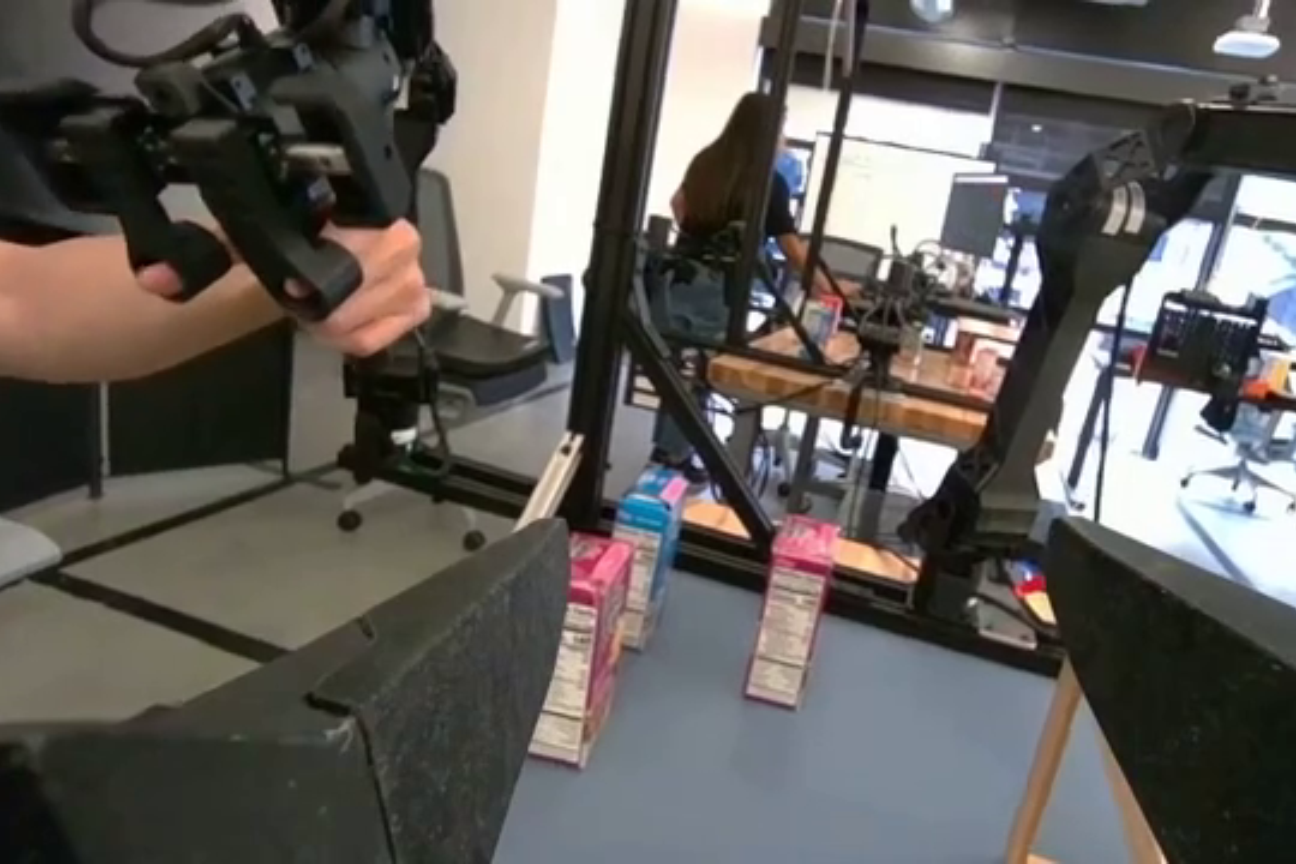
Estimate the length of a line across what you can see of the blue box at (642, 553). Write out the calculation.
Real size ~ 13.7 cm
Opposite edges: (624, 644), (659, 468)
Size in pixels = sqrt((659 - 624)**2 + (644 - 468)**2) = 179 px
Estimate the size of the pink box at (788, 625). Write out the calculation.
Real size ~ 13.5 cm
Opposite edges: (774, 702), (810, 518)
Size in pixels = sqrt((810 - 774)**2 + (702 - 518)**2) = 187 px
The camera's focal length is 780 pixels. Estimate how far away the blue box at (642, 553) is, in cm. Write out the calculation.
Distance = focal length * real size / size in pixels = 780 * 13.7 / 179 = 59.7 cm
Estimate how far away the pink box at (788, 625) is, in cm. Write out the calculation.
Distance = focal length * real size / size in pixels = 780 * 13.5 / 187 = 56.3 cm
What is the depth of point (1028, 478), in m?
0.662
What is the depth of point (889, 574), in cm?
77.2
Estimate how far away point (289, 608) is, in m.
1.975
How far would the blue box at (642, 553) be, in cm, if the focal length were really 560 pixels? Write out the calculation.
Distance = focal length * real size / size in pixels = 560 * 13.7 / 179 = 42.9 cm
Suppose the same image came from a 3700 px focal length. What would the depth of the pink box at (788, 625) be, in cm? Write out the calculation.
Distance = focal length * real size / size in pixels = 3700 * 13.5 / 187 = 267.1 cm
